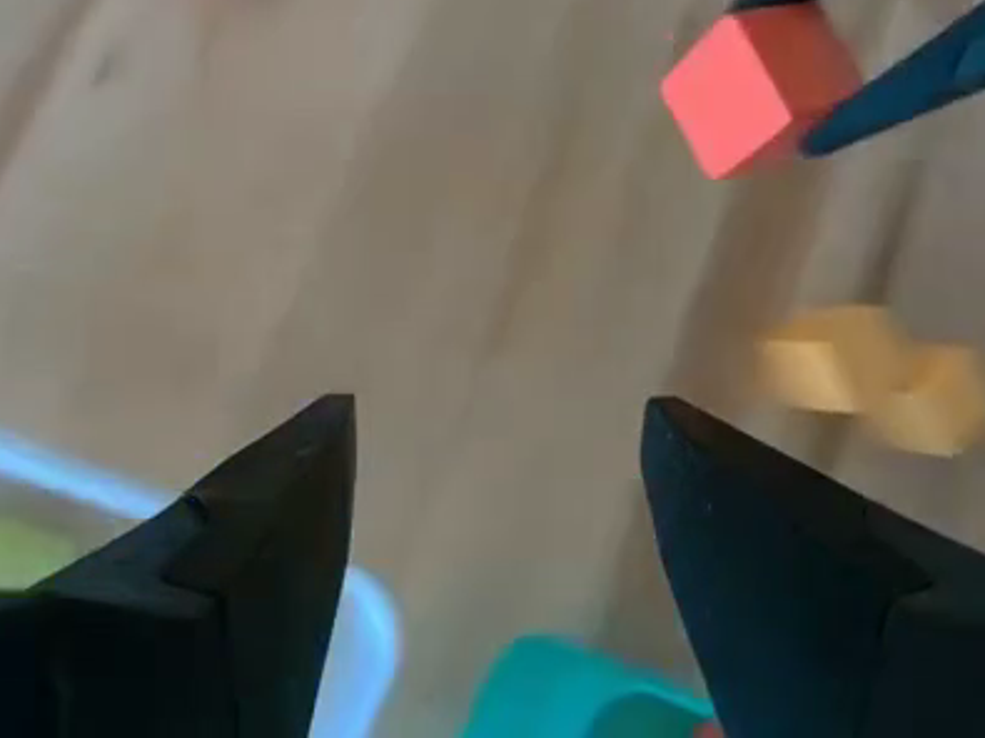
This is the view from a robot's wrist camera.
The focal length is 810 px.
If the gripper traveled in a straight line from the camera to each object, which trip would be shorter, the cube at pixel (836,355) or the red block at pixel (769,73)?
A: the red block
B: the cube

A

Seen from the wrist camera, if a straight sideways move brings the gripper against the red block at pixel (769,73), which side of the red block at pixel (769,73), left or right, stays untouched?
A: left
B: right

B

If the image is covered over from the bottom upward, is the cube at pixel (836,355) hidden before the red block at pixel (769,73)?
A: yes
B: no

A

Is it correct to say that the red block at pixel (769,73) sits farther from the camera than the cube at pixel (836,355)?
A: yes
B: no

B

